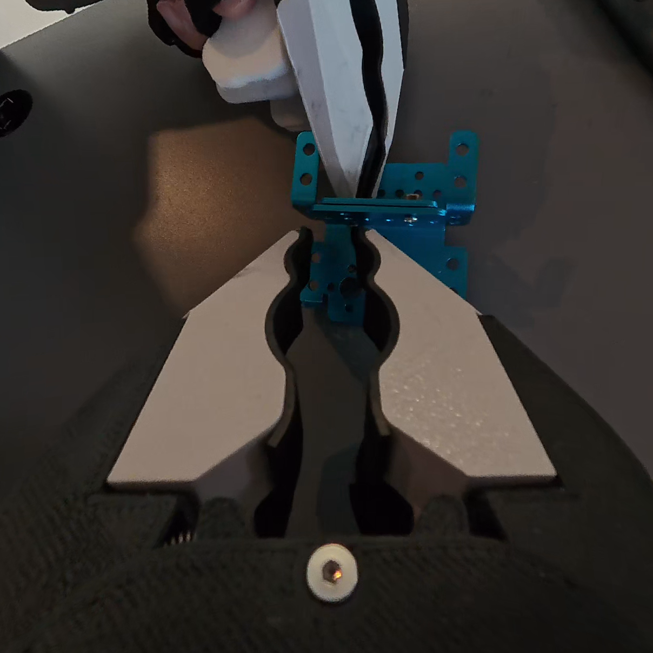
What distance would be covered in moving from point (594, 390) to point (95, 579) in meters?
0.134

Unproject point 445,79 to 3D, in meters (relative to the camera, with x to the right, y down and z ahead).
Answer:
(0.053, -0.111, 0.176)

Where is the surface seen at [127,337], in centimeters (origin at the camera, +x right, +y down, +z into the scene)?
(-8.0, 0.1, 18.1)

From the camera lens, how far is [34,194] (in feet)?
0.712

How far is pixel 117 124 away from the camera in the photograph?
0.217m

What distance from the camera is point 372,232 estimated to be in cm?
12.4

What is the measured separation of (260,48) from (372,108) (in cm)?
4.3

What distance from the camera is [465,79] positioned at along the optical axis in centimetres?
17.4

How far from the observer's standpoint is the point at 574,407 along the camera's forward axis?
76 mm

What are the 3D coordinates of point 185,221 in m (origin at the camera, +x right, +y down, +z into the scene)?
(-0.062, -0.049, 0.190)

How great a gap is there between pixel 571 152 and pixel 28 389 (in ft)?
0.767

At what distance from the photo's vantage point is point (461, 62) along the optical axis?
17.6 cm

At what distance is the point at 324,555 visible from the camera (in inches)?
2.23

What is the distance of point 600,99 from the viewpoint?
0.514 ft

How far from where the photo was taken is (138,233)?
194mm
